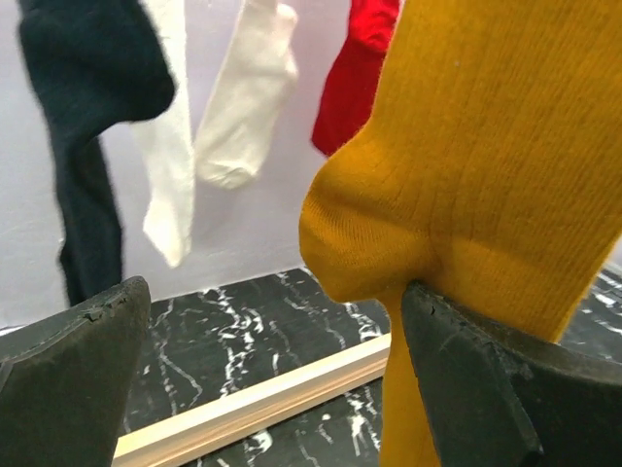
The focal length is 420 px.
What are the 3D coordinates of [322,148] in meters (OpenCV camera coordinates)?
(0.010, -0.081, 0.401)

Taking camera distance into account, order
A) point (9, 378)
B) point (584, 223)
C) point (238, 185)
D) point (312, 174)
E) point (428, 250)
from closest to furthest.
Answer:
point (9, 378) < point (584, 223) < point (428, 250) < point (238, 185) < point (312, 174)

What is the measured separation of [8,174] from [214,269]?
0.218m

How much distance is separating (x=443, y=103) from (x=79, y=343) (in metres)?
0.104

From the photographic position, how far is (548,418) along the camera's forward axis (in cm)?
7.1

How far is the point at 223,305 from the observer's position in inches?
17.82

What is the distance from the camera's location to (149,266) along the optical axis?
426mm

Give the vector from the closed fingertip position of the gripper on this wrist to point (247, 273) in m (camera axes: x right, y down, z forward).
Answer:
(-0.063, 0.029, 0.346)

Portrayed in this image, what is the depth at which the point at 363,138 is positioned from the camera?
12.7 cm

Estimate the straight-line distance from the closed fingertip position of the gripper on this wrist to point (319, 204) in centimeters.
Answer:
3.4

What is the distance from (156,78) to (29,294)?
1.073 ft

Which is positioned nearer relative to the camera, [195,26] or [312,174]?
[195,26]

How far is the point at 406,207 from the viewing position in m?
0.120

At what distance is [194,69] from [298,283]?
260 millimetres

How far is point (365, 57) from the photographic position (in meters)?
0.326

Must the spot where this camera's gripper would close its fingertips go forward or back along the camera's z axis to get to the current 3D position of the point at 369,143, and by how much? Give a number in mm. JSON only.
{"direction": "back", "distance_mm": 23}

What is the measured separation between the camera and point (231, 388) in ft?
1.188

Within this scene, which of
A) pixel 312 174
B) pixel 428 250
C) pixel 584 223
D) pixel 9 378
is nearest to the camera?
pixel 9 378

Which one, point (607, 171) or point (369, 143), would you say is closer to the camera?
point (607, 171)

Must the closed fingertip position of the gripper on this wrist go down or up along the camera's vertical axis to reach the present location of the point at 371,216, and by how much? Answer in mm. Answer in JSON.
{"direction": "up", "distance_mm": 24}

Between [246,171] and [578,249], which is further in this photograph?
[246,171]

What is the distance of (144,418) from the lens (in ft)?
1.070

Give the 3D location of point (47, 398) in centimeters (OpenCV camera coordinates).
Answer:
(-5.3, 3.3, 8.0)

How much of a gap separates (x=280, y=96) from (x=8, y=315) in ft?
1.077

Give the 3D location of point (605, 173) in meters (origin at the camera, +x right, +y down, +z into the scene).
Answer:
(0.060, -0.012, 0.089)

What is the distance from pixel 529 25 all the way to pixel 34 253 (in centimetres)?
41.2

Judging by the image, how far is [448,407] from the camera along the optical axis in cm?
11.1
